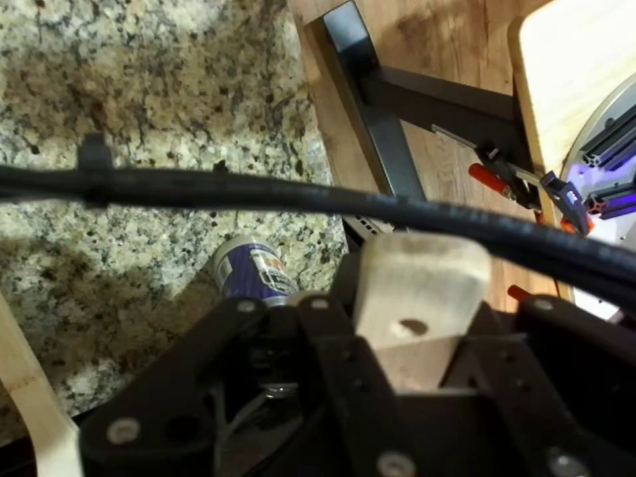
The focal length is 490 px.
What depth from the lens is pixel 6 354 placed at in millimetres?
257

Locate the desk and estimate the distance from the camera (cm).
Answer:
(223,46), 27.6 cm

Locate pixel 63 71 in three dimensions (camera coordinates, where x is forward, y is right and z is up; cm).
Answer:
(25.1, -13.7, 9.0)

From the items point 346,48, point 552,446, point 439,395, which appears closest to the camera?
point 552,446

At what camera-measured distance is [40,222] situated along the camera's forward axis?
277 mm

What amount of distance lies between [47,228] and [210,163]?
0.105 m

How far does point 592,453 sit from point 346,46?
1.195 m

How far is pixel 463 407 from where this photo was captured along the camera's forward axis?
0.095 meters

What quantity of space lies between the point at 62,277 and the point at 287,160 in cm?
16.0

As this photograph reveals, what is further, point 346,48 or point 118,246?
point 346,48

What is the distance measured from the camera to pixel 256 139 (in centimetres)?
30.3

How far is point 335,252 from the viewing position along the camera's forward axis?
35.9 centimetres

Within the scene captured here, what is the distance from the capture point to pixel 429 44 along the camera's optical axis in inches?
51.52

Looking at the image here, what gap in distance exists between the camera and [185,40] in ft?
0.878

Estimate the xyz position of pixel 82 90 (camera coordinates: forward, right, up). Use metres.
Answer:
(0.258, -0.129, 0.081)

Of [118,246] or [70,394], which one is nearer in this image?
[118,246]

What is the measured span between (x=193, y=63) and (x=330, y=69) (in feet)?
3.349

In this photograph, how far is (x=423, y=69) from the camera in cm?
133.1
